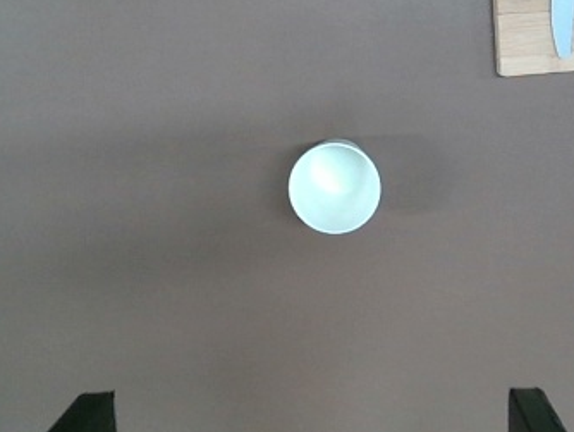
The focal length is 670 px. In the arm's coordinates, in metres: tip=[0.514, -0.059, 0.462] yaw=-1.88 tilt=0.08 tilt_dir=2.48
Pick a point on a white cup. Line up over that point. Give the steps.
White cup: at (335, 190)
Where the gripper would land: (353, 124)
Error right in the picture: about -0.015 m
Error up in the picture: about -0.050 m
Picture right, in the arm's axes = (cos(yaw), sin(yaw)) = (cos(-1.88), sin(-1.88)) = (-0.304, -0.953)
Picture up, in the arm's axes = (-sin(yaw), cos(yaw)) = (0.953, -0.304)
Move = error right * picture right + error up * picture up = -0.015 * (-0.304, -0.953) + (-0.050) * (0.953, -0.304) = (-0.043, 0.029) m
Target = tip + move = (0.514, -0.059) + (-0.043, 0.029) = (0.471, -0.030) m
Distance to move = sqrt((-0.043)^2 + 0.029^2) = 0.052 m
Lined up to begin with (within 0.02 m)? 0.052 >= 0.02, so no
